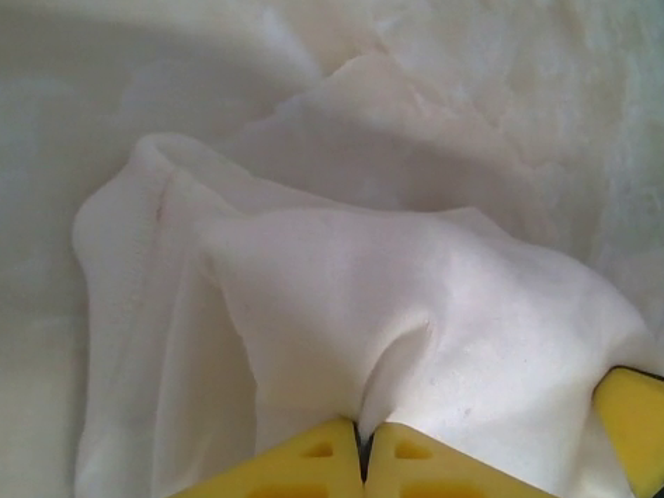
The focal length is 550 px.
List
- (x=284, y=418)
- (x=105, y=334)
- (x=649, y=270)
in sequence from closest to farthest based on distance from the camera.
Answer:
(x=284, y=418) < (x=105, y=334) < (x=649, y=270)

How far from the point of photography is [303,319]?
10.5 cm

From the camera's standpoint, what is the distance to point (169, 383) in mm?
126

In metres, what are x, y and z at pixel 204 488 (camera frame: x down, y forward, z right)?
(0.030, 0.070, -0.016)

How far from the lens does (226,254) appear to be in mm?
114

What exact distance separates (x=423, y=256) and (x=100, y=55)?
0.088m

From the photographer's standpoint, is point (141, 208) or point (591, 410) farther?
point (591, 410)

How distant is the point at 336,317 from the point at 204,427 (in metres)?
0.046

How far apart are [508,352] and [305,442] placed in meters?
0.075

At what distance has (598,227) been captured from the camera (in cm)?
28.7

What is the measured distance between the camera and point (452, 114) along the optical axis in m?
0.213

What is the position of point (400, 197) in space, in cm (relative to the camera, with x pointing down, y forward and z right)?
(-1.8, 19.3, 2.4)

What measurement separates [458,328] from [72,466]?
9.2cm

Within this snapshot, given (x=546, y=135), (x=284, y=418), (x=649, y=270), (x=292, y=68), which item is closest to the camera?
(x=284, y=418)

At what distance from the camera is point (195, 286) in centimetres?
12.4

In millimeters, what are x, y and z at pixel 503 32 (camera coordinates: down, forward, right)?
(-94, 237, 75)

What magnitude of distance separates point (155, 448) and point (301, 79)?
0.109 m

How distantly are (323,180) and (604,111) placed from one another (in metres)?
0.204

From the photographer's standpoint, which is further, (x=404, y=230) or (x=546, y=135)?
(x=546, y=135)

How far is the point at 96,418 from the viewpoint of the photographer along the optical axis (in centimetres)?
12.6

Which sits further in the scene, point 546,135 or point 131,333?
point 546,135

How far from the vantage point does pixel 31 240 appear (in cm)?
12.1

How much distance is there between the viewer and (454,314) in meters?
0.126
